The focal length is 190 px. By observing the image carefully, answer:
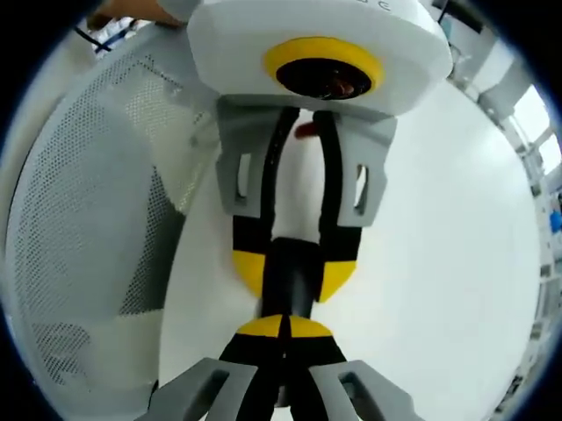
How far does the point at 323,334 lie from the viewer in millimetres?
79

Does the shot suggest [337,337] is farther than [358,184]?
No

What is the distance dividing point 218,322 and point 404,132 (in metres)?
0.316

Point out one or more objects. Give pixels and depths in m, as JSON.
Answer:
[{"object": "remote control", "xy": [289, 289], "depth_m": 0.130}, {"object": "white table", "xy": [439, 263], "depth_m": 0.151}]

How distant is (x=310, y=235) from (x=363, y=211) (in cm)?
6.6

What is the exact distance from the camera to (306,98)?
6.2cm

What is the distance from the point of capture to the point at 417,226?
16.1 centimetres

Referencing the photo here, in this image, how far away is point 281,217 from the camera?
0.533ft

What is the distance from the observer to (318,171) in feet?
0.572

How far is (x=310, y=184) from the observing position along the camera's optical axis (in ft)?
0.560

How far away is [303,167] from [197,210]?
11.0 centimetres

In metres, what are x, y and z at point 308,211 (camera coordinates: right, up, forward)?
(0.024, 0.011, 0.164)

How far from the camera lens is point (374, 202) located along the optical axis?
0.095 meters

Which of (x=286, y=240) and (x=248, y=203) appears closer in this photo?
(x=248, y=203)

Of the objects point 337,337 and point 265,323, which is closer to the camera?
point 265,323

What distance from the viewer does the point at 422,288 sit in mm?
145

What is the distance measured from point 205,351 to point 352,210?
0.553 ft

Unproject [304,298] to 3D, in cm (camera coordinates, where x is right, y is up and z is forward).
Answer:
(1.7, -5.6, 13.1)
